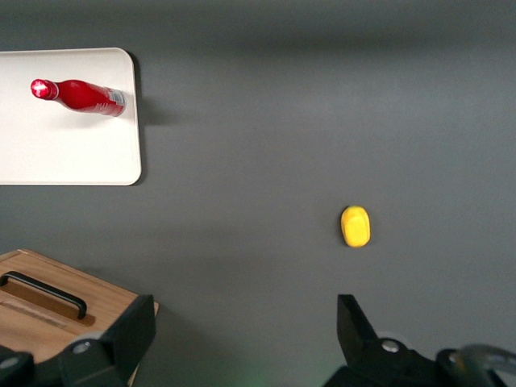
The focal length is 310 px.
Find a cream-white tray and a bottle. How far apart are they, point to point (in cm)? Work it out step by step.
Cream-white tray: at (52, 144), depth: about 63.6 cm
Bottle: at (85, 97), depth: about 49.1 cm
Difference in the image plane: about 15.9 cm
Depth difference = 63.6 - 49.1 = 14.5 cm
Straight-line distance = sqrt(difference in the image plane^2 + depth difference^2) = sqrt(15.9^2 + 14.5^2) = 21.5 cm
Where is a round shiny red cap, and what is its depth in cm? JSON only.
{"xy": [43, 89], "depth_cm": 42.9}
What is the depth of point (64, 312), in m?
0.548
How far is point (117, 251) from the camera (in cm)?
66.6
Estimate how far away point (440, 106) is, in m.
0.561
